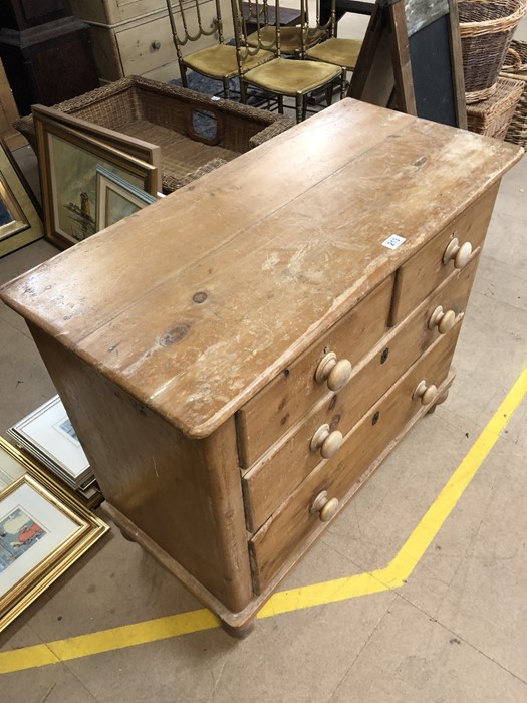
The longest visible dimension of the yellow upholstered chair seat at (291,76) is 34 centimeters.
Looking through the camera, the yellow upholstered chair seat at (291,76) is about 283 centimeters away.
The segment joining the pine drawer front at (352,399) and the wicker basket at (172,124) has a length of 176 centimeters.
